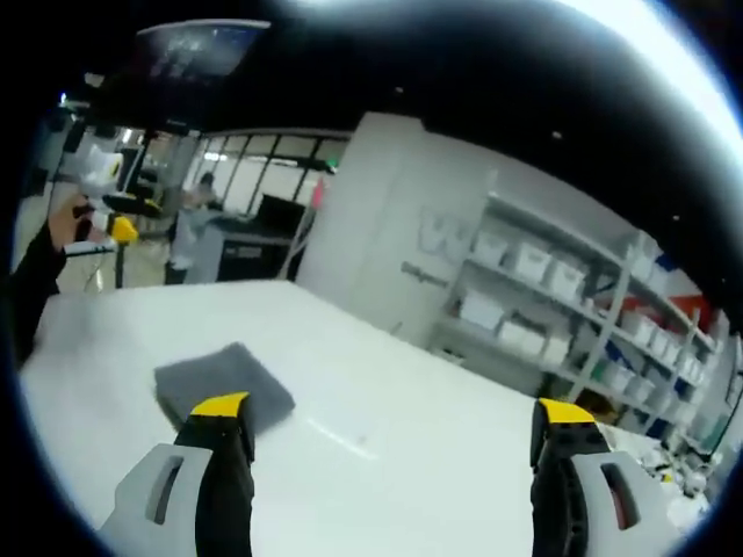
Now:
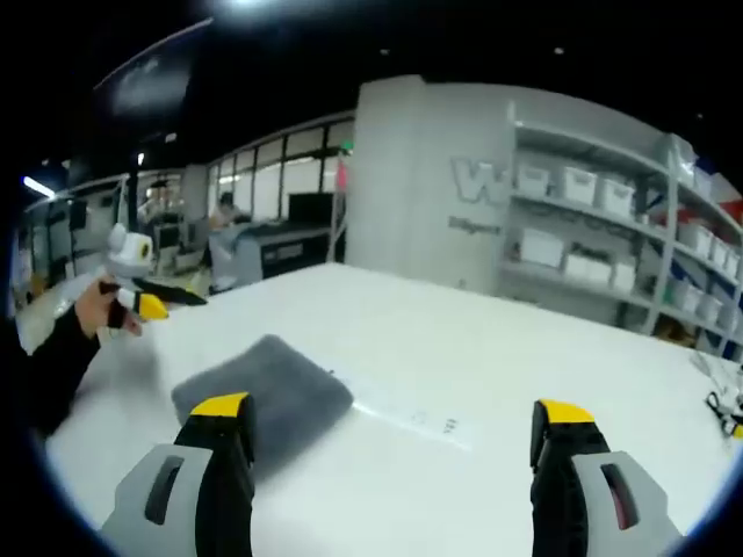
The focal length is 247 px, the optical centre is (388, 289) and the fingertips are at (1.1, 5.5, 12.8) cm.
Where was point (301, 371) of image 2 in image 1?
[261, 379]
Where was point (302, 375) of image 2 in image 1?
[261, 381]
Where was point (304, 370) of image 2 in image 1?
[264, 378]
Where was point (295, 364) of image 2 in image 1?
[257, 372]
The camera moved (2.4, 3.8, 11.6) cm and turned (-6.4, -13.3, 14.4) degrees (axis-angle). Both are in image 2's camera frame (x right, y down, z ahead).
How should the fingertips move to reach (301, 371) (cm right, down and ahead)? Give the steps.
Same point in image 1: (261, 379)
Lens distortion: too large to triangulate
Depth ≈ 28.9 cm
Right of the camera ≈ -11.1 cm
Down from the camera ≈ 10.5 cm
From the fingertips = (right, down, depth) - fingertips = (-11.1, 10.5, 28.9) - (1.1, 5.5, 12.8) = (-12.2, 5.0, 16.1) cm
Between the fingers? no
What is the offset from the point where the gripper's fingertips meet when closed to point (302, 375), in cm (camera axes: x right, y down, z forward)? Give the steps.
Same point in image 1: (261, 381)
Lens distortion: too large to triangulate
Depth ≈ 28.5 cm
Right of the camera ≈ -10.8 cm
Down from the camera ≈ 10.8 cm
From the fingertips = (right, down, depth) - fingertips = (-10.8, 10.8, 28.5) - (1.1, 5.5, 12.8) = (-11.9, 5.3, 15.7) cm
Between the fingers? no
